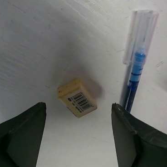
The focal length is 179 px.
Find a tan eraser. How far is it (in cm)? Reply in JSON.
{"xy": [77, 97], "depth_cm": 14.9}
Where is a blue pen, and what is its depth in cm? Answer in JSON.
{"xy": [135, 71], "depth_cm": 14.7}
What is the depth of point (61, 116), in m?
0.179
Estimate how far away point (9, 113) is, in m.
0.167
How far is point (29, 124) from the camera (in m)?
0.108
